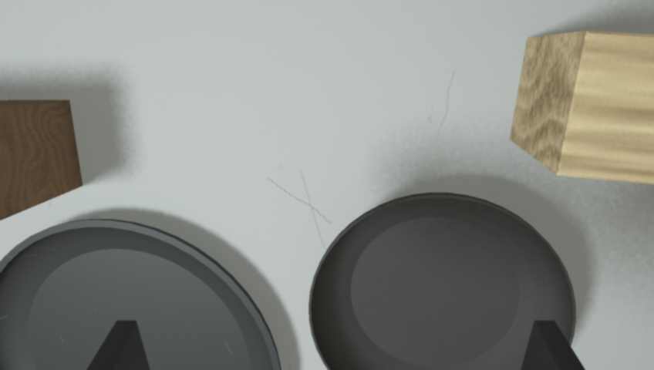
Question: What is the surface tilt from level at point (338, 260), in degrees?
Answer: 42 deg

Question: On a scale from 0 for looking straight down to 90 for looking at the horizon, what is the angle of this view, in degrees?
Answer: 17 deg

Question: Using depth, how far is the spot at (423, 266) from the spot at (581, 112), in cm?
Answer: 11.1 cm

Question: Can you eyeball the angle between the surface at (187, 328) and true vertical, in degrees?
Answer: 90 deg

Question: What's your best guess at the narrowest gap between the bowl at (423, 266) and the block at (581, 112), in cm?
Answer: 2.5 cm

